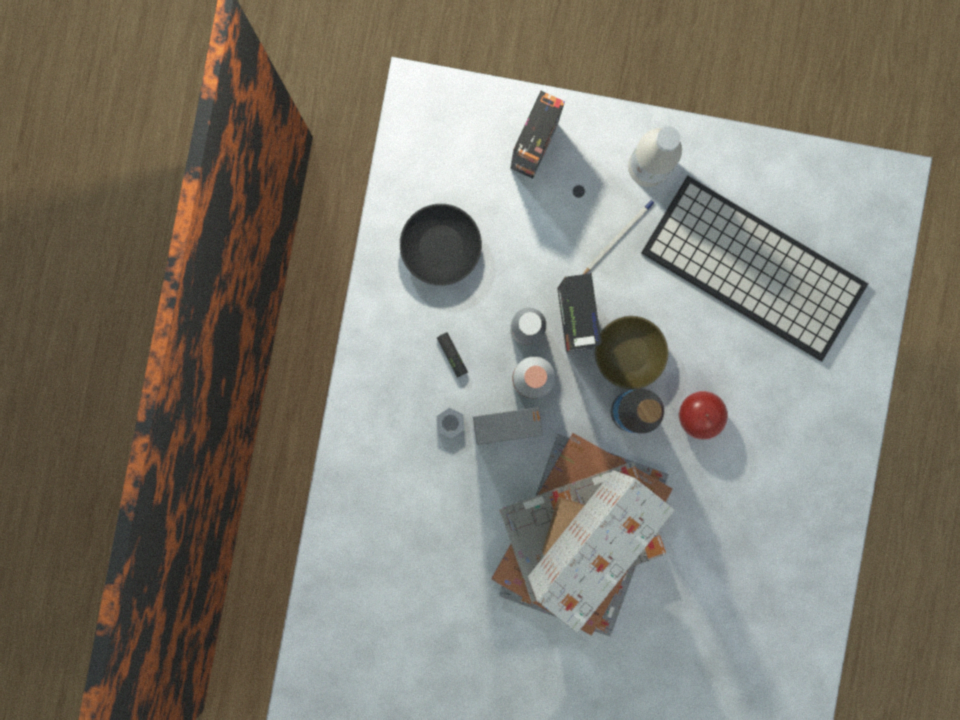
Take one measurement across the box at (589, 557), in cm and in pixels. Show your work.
Actual span ≈ 18.2 cm
Edges: (548, 609), (646, 487)
Apparent span = √((646 − 548)² + (609 − 487)²) = 156 px
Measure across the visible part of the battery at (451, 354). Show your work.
Actual span ≈ 6.4 cm
Edges: (441, 334), (462, 374)
Apparent span = √((462 − 441)² + (374 − 334)²) = 45 px
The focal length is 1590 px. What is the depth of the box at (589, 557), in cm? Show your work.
Distance = focal length × actual span ÷ apparent span = 1590 × 18.2 ÷ 156 = 185.5 cm
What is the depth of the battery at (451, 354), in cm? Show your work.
Distance = focal length × actual span ÷ apparent span = 1590 × 6.4 ÷ 45 = 226.1 cm
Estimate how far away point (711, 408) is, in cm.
220.9
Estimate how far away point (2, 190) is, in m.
3.208
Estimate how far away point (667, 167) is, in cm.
213.4
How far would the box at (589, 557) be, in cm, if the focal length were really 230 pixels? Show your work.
Distance = focal length × actual span ÷ apparent span = 230 × 18.2 ÷ 156 = 26.8 cm
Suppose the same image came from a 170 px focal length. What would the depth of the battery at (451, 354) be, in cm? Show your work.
Distance = focal length × actual span ÷ apparent span = 170 × 6.4 ÷ 45 = 24.2 cm
